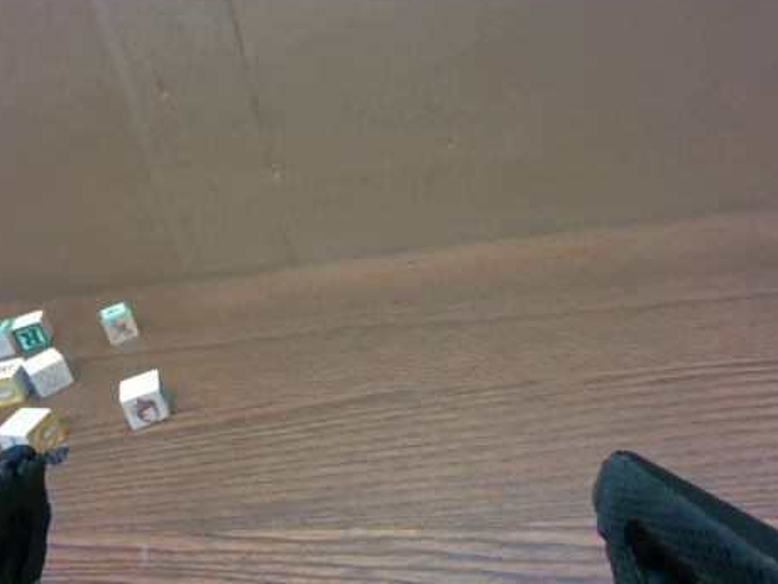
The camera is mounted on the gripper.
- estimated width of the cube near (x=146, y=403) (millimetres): 34
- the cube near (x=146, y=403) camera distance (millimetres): 420
